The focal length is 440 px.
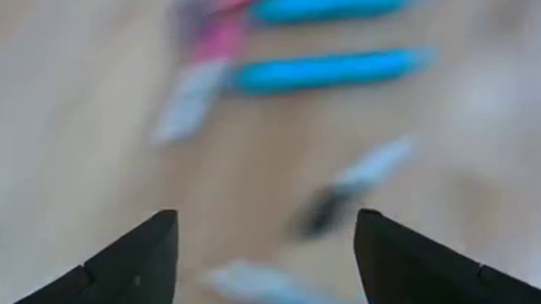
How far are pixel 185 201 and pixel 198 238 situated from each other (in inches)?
0.77

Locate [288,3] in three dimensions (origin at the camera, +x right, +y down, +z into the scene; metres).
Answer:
(0.011, -0.093, 0.275)

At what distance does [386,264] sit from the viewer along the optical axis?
92 millimetres

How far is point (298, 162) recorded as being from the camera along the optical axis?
237mm

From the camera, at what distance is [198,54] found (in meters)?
0.25

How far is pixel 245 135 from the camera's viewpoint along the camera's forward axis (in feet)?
0.77

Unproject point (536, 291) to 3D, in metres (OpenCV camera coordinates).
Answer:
(0.041, 0.022, 0.071)

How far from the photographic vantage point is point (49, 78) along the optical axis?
8.45 inches

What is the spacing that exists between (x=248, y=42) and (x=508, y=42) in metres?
0.21

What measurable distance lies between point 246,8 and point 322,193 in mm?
132

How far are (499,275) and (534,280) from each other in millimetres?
206

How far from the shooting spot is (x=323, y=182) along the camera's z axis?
0.24 m

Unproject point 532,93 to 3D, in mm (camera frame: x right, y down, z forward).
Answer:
(186, -42, 329)

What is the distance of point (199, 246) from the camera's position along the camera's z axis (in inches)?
7.78

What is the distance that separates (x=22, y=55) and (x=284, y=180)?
15.2cm

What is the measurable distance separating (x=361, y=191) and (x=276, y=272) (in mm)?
68

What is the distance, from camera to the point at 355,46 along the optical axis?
11.68 inches

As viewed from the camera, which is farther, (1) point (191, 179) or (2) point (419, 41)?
(2) point (419, 41)

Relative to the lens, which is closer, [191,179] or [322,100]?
[191,179]

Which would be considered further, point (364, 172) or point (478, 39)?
point (478, 39)

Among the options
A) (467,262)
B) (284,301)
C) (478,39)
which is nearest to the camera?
(467,262)

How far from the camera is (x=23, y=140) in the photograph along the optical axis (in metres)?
0.20

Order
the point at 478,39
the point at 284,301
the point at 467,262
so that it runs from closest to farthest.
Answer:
1. the point at 467,262
2. the point at 284,301
3. the point at 478,39
